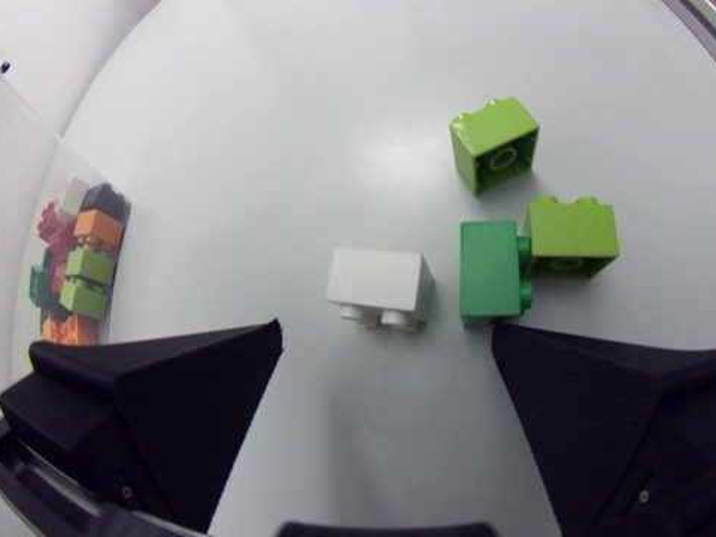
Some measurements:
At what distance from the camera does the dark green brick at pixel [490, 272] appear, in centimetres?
10.0cm
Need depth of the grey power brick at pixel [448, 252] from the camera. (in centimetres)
This photo doesn't show any grey power brick.
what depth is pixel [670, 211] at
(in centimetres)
10.5cm
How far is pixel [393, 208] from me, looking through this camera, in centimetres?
15.3cm
